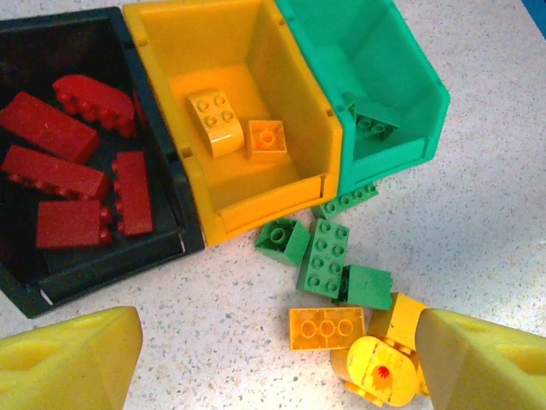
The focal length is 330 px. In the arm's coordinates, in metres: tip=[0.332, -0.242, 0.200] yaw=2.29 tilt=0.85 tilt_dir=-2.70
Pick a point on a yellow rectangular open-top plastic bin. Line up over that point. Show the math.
Yellow rectangular open-top plastic bin: pixel (232, 46)
Spot straight below the gripper: (209, 322)
Offset right in the picture: about 0.001 m
Offset up in the picture: about 0.242 m
Picture right, in the arm's axes = (cos(yaw), sin(yaw)) = (cos(2.29), sin(2.29)) = (-0.659, 0.752)
Picture up, in the arm's axes = (-sin(yaw), cos(yaw)) = (-0.752, -0.659)
Move = offset right * picture right + offset up * picture up = 0.001 * (-0.659, 0.752) + 0.242 * (-0.752, -0.659) = (-0.183, -0.159) m
Target = tip + move = (0.332, -0.242) + (-0.183, -0.159) = (0.149, -0.401) m
Length of the move = sqrt((-0.183)^2 + (-0.159)^2) = 0.242 m
Lined up to begin with (within 0.02 m)? 0.242 >= 0.02, so no
